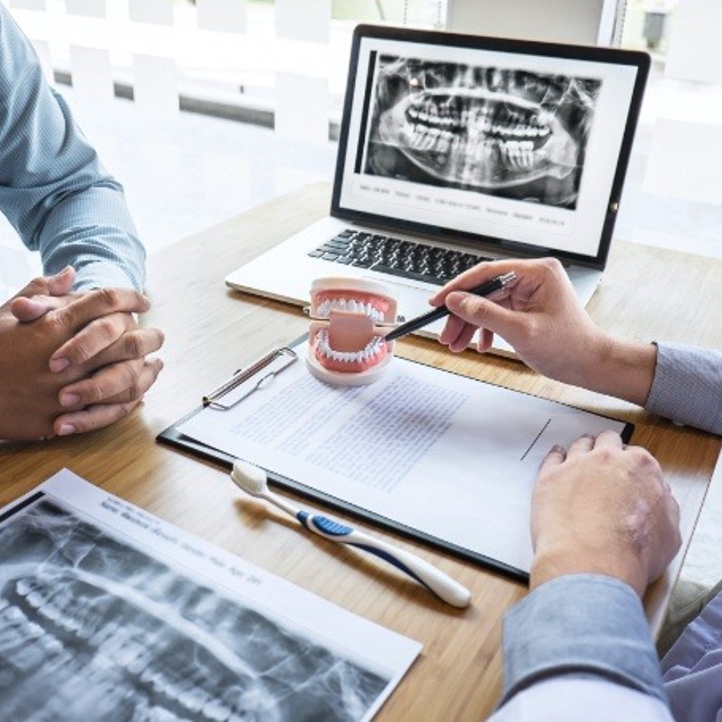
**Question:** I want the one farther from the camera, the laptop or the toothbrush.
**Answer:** laptop

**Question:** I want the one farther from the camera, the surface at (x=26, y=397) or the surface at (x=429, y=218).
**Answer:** surface at (x=429, y=218)

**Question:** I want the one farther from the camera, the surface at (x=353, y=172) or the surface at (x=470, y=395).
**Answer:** surface at (x=353, y=172)

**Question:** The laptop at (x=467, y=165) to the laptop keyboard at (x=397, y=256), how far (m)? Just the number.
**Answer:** 0.11

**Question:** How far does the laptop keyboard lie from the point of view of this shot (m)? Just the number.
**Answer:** 1.21

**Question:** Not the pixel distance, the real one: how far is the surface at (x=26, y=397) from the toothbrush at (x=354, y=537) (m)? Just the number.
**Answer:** 0.27

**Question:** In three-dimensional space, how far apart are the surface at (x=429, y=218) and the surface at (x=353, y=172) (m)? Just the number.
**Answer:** 0.09

